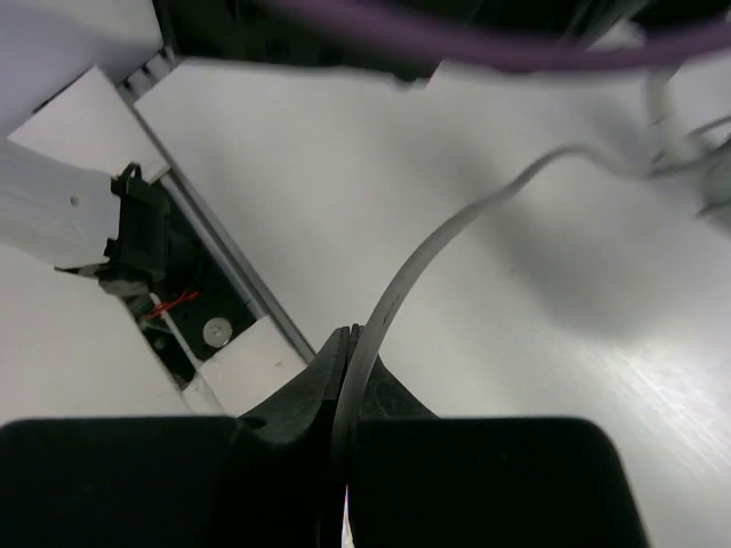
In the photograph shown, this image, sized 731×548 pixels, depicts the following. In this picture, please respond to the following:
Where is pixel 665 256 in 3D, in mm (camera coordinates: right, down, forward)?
(256, -18, 384)

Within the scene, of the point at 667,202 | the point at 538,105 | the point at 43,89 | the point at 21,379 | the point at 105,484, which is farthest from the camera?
the point at 43,89

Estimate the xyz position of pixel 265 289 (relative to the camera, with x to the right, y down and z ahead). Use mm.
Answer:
(-102, 12, 450)

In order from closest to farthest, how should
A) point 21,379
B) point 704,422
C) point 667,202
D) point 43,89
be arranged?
point 704,422 → point 667,202 → point 21,379 → point 43,89

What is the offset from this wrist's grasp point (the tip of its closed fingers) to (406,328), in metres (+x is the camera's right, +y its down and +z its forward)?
(0.040, 0.027, 0.264)

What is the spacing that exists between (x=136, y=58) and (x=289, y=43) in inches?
21.92

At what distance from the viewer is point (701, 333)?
36.8cm

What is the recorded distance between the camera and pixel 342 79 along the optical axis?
0.475 metres

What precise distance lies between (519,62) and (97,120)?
567 millimetres

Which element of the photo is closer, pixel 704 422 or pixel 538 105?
pixel 704 422

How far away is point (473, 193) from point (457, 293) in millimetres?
97

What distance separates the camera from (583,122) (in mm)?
420

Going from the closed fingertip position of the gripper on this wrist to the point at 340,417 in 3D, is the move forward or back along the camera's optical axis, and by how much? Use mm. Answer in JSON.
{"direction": "back", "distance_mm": 72}

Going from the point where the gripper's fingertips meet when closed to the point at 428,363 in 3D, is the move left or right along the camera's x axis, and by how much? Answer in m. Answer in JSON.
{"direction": "right", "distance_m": 0.060}

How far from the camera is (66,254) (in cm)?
30.5

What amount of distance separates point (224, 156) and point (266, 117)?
62 mm

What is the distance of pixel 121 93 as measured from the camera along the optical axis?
0.525 metres

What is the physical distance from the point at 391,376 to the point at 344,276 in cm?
33.5

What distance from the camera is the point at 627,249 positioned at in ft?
1.283

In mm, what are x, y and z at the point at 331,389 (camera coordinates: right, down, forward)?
(-7, 23, 91)

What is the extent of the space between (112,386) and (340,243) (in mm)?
273

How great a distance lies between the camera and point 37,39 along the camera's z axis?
49.0cm

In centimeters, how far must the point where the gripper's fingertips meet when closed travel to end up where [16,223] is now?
23.8

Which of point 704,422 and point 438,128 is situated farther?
point 438,128

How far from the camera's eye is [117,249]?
0.323m

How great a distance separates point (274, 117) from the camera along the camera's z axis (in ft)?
1.579
